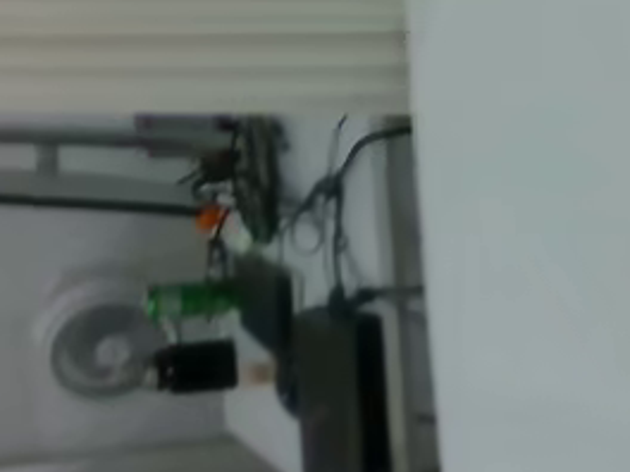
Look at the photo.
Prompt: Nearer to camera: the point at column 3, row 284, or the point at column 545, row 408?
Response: The point at column 545, row 408

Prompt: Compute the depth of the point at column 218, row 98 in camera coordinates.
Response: Approximately 0.91 m

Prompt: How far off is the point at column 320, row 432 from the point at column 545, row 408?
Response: Approximately 0.79 m

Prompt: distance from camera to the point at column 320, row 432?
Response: Approximately 1.46 m

